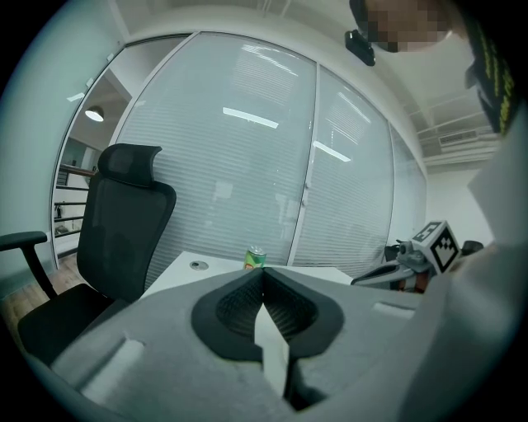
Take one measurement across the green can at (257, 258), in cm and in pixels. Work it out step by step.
Real size ≈ 6.4 cm
Edge pixels: (245, 256), (265, 260)
Size in pixels = √((265 − 245)² + (260 − 256)²) = 20 px
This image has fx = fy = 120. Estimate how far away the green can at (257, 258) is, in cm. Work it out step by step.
Distance from the camera = focal length × real size / size in pixels = 120 × 6.4 / 20 = 38.4 cm
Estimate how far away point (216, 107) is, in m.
0.507
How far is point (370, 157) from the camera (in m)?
0.800
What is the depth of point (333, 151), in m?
0.687
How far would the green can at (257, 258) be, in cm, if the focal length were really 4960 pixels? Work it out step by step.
Distance from the camera = focal length × real size / size in pixels = 4960 × 6.4 / 20 = 1587.2 cm
